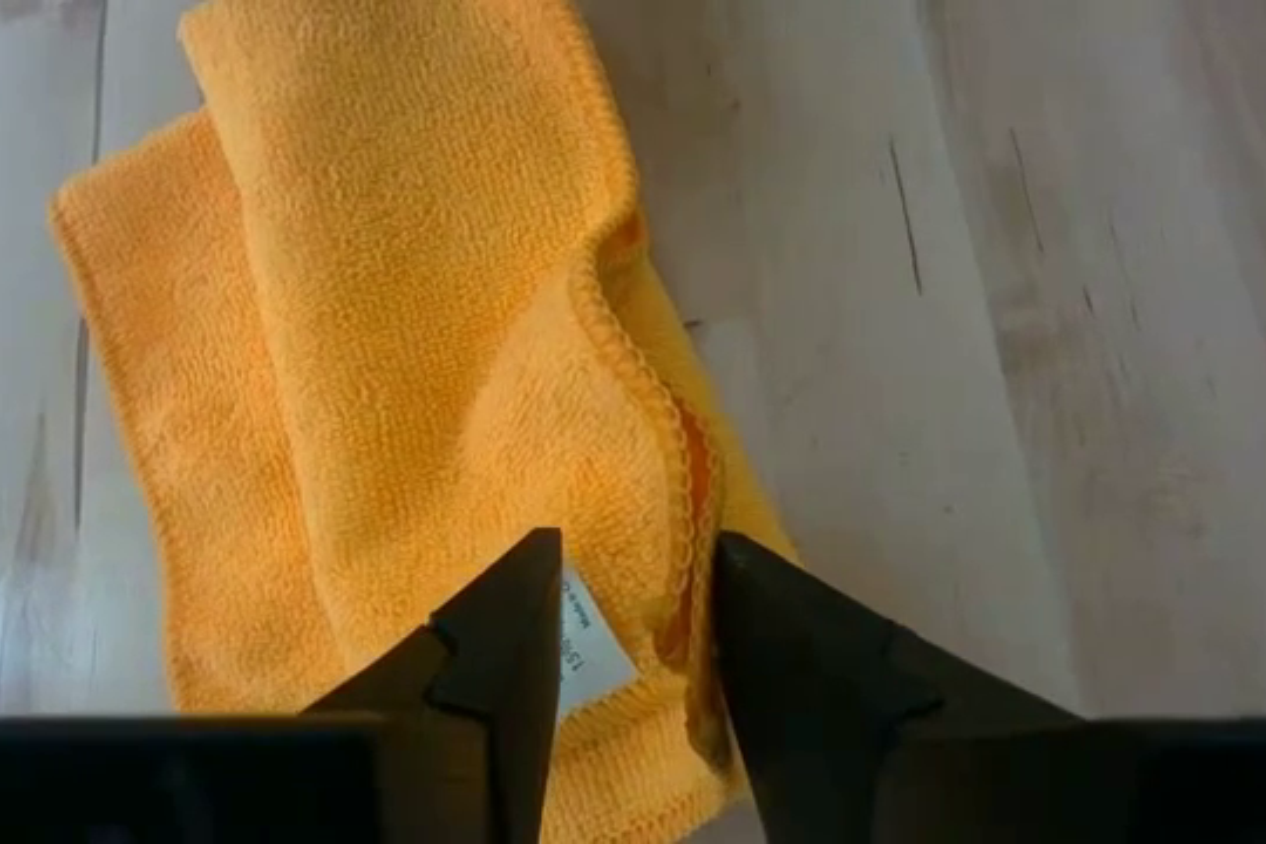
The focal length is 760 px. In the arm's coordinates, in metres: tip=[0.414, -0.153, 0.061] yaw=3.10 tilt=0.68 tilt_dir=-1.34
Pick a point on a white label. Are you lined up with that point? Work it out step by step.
White label: pixel (603, 662)
Where the gripper would land, going straight down: (639, 563)
Offset right in the image ≈ -0.007 m
Offset up in the image ≈ -0.014 m
Image right, in the arm's axes = (cos(yaw), sin(yaw)) = (cos(3.10), sin(3.10)) = (-0.999, 0.042)
Image up, in the arm's axes = (-sin(yaw), cos(yaw)) = (-0.042, -0.999)
Move = offset right × image right + offset up × image up = -0.007 × (-0.999, 0.042) + (-0.014) × (-0.042, -0.999) = (0.008, 0.014) m
Target = tip + move = (0.414, -0.153) + (0.008, 0.014) = (0.422, -0.139) m
Length of the move = √(0.008² + 0.014²) = 0.016 m
Lined up (within 0.02 m)? 0.016 < 0.02, so yes
